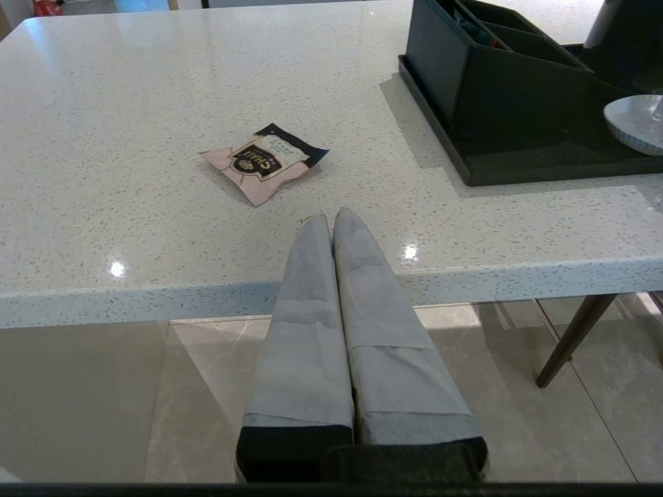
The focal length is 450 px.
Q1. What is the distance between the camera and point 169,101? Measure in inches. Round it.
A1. 19in

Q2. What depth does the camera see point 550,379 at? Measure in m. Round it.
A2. 1.22m

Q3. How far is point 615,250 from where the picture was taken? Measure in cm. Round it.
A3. 35cm

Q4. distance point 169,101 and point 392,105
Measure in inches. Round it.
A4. 10in

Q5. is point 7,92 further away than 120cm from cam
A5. no

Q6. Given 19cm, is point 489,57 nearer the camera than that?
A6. no

